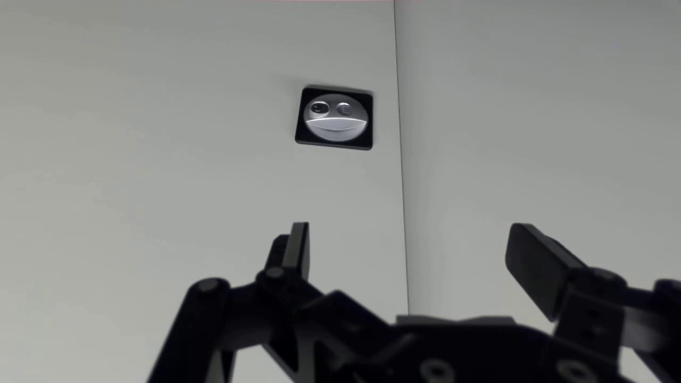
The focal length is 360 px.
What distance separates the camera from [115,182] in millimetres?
358

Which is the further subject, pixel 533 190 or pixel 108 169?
pixel 533 190

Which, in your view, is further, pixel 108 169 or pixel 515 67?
pixel 515 67

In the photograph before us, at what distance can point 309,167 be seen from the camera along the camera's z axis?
395 millimetres

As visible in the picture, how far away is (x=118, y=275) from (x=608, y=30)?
2.779 feet

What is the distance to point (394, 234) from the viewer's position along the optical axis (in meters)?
0.369

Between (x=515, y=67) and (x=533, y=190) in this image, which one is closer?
(x=533, y=190)

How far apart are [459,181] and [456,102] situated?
0.135 meters

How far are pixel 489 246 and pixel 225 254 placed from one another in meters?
0.268

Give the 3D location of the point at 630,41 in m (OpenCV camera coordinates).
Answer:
(0.526, -0.266, 0.649)

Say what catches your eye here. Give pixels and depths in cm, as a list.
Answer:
- round silver lock handle [335,127]: 41.4 cm

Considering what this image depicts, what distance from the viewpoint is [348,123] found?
0.416 metres

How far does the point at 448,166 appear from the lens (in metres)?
0.440

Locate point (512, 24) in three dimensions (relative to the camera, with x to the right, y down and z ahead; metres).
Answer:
(0.306, -0.289, 0.630)

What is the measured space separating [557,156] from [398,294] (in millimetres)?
296

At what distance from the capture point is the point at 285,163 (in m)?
0.395

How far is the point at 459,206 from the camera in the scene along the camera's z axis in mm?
408

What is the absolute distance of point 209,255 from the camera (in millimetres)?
333
